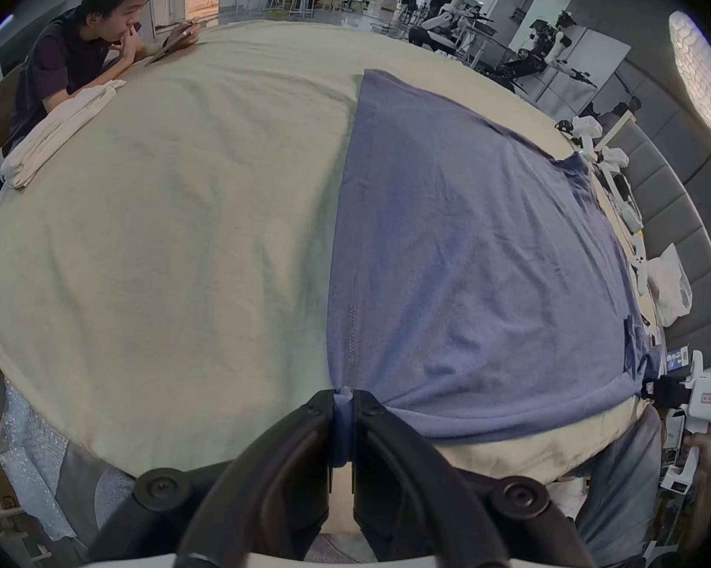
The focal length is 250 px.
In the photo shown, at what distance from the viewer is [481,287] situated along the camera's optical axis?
0.650 ft

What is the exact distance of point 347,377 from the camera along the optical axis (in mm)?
145

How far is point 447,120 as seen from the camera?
0.957ft

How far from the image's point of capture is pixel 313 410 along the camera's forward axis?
83 millimetres

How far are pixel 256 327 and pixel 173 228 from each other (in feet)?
0.316

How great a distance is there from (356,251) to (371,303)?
4.0cm

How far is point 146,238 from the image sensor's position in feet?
0.433

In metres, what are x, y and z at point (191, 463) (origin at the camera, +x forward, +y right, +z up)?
(0.101, -0.101, -0.111)

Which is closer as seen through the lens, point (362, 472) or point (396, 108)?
point (362, 472)

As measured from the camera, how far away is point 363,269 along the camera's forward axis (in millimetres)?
173

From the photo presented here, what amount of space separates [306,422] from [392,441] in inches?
1.21

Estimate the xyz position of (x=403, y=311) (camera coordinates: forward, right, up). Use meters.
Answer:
(0.171, 0.034, -0.020)

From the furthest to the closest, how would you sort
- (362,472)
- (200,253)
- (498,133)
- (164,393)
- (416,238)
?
1. (498,133)
2. (416,238)
3. (200,253)
4. (164,393)
5. (362,472)

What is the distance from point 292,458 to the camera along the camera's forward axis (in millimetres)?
60

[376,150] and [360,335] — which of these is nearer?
[360,335]

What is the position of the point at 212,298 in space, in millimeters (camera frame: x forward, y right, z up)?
(136, -89, -8)

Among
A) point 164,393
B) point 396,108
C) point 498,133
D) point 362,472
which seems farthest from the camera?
point 498,133

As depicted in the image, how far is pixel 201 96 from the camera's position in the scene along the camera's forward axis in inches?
8.19

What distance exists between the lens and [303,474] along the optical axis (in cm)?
6.3

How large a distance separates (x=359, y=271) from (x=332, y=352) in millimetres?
59

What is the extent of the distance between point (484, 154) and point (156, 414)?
43.2 centimetres

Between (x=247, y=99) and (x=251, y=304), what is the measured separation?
25.0cm

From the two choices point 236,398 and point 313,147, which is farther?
point 313,147
